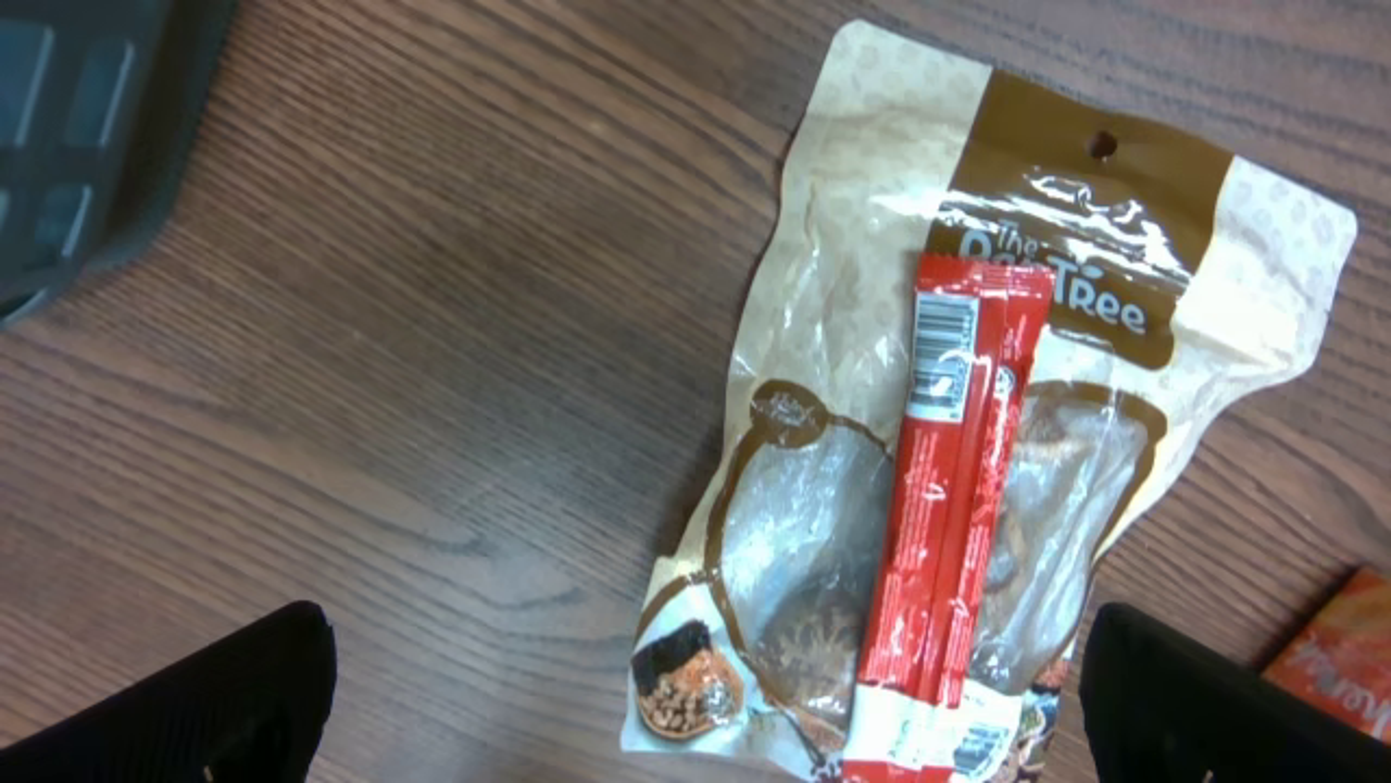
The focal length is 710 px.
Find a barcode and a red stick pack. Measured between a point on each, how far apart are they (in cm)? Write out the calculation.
Barcode: pixel (944, 325), depth ≈ 17.9 cm
Red stick pack: pixel (983, 301), depth ≈ 17.8 cm
Gap in the image plane ≈ 1.1 cm
Depth gap = 17.9 − 17.8 = 0.1 cm
Total distance = √(gap in the image plane² + depth gap²) = √(1.1² + 0.1²) = 1.1 cm
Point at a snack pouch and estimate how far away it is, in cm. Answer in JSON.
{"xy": [959, 164], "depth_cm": 18.6}
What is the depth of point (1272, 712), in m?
0.066
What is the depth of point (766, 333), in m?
0.209
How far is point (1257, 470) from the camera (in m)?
0.219
